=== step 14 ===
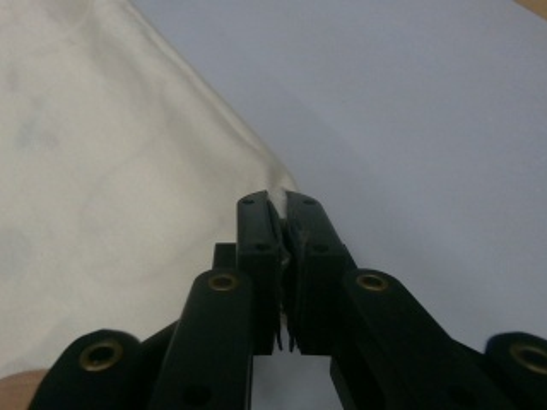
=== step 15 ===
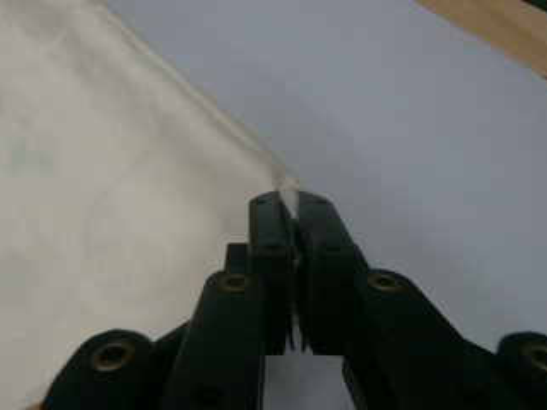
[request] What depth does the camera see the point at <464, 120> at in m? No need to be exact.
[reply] 0.20 metres
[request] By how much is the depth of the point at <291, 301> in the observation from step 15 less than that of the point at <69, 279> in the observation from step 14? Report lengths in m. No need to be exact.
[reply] 0.05 metres
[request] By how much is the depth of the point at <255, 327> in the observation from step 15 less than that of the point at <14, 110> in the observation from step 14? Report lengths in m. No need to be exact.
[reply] 0.11 metres
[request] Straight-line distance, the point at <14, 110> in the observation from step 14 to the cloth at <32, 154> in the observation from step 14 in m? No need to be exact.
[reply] 0.03 metres
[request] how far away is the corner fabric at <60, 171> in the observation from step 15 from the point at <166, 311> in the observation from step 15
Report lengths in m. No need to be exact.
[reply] 0.09 metres
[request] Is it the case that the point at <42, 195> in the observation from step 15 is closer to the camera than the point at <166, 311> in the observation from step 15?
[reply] no
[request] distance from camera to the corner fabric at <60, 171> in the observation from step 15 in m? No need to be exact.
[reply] 0.16 metres
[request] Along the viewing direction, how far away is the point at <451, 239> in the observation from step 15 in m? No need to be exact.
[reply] 0.17 metres
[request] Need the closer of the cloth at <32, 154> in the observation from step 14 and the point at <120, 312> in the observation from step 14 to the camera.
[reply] the point at <120, 312> in the observation from step 14
